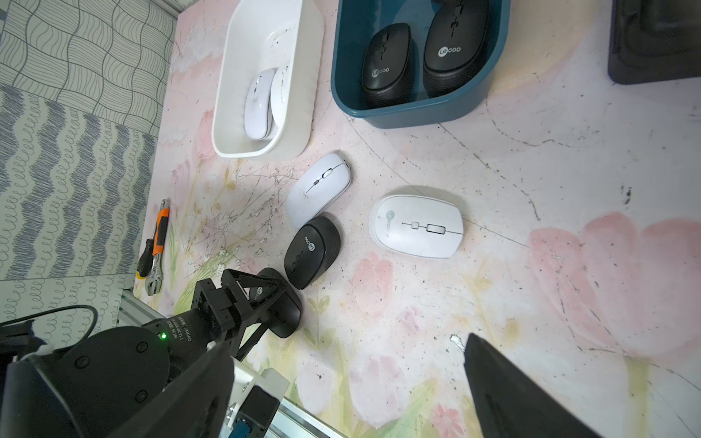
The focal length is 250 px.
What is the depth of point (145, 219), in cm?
63.1
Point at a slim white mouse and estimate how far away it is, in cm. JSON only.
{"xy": [414, 224], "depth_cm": 24.2}
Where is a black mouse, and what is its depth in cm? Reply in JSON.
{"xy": [388, 62], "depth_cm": 27.3}
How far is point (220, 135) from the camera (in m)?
0.390
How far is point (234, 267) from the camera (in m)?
0.424
